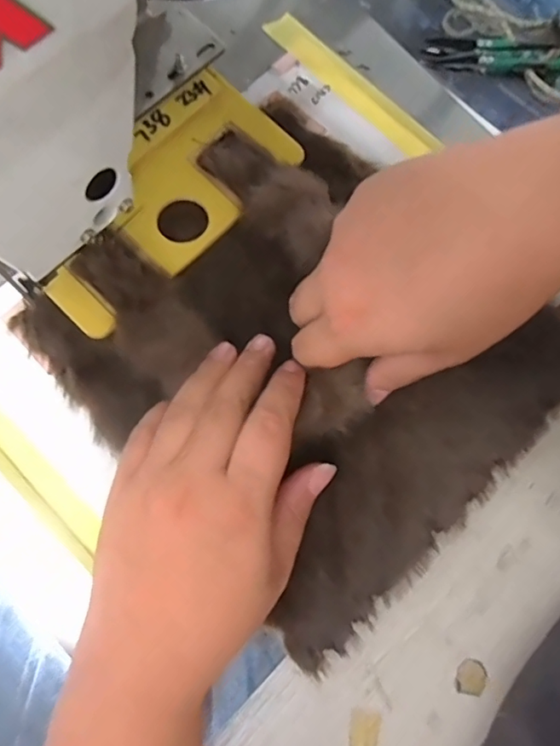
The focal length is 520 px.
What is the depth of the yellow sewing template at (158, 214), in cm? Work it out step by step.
Endpoints: (50, 299), (256, 107)
True size ≈ 17.7 cm
Size in pixels = √((256 - 50)² + (299 - 107)²) = 282 px
Distance from the camera = focal length × true size / size in pixels = 520 × 17.7 / 282 = 32.6 cm
